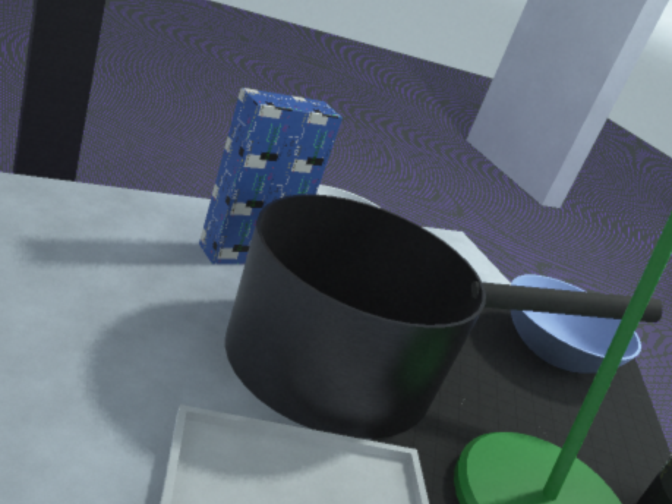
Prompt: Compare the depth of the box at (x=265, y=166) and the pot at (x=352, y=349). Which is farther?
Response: the box

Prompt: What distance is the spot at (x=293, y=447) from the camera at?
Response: roughly 20.4in

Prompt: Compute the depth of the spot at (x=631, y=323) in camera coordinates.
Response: roughly 19.8in

